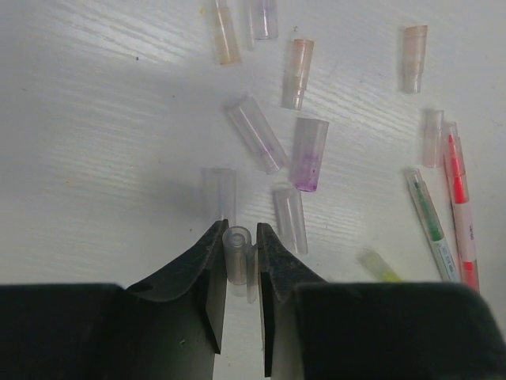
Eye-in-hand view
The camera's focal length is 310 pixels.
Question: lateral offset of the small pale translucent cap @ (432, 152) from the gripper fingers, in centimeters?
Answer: Right by 11.3cm

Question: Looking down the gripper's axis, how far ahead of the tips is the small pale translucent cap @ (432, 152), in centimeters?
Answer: Around 5.5cm

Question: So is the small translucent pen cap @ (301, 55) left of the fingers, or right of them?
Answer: Right

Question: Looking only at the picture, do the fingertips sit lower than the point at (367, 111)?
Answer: Yes

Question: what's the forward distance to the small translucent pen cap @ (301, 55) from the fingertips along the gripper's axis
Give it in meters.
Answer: Around 0.069m

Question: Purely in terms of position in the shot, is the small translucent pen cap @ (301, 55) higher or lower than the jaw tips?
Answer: Higher

